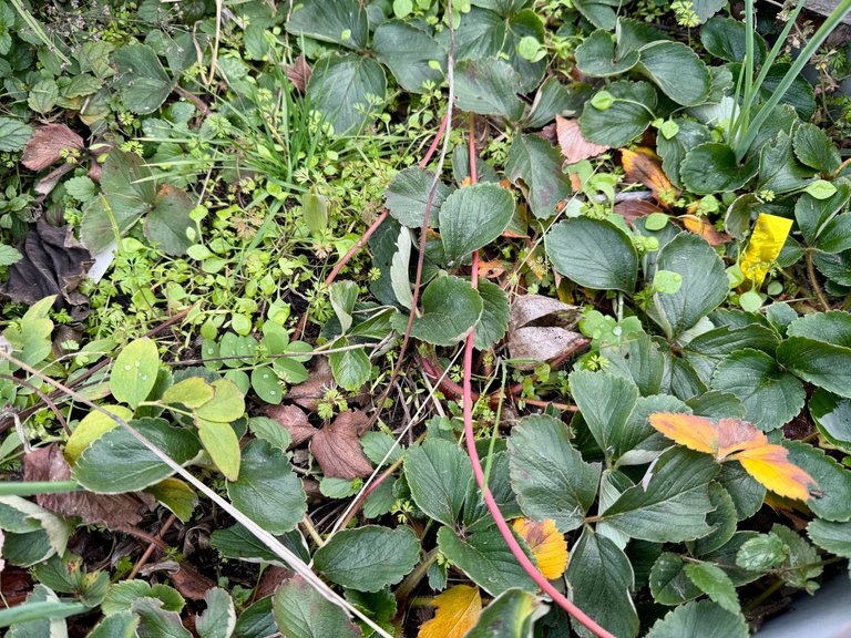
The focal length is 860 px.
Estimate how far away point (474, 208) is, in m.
0.520
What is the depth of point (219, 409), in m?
0.467
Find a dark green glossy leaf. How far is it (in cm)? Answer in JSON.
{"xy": [551, 472], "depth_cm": 45.6}
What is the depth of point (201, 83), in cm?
59.6
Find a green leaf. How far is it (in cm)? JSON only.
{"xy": [133, 458], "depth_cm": 45.2}
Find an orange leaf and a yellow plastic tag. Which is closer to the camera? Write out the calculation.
Orange leaf: pixel (738, 450), depth ≈ 44.8 cm
Yellow plastic tag: pixel (764, 247), depth ≈ 54.0 cm
Comparison: 44.8 < 54.0
Closer: orange leaf
